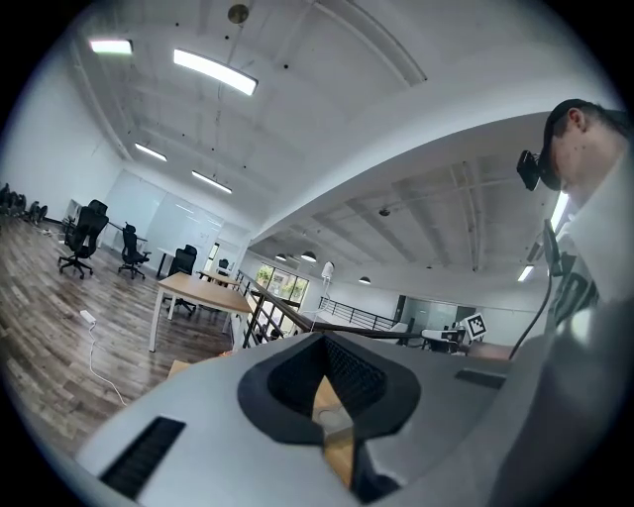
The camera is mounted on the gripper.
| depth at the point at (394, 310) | 608 centimeters |
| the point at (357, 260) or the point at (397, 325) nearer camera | The point at (397, 325) |
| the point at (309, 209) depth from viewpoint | 187 centimeters |
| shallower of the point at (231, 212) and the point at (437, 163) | The point at (437, 163) |
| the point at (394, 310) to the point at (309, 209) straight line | 626 centimeters |
